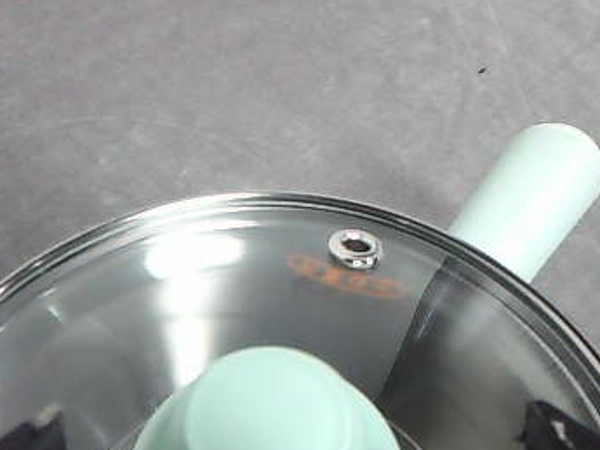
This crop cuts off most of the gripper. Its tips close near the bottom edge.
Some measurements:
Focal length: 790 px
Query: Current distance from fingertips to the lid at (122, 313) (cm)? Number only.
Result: 7.8
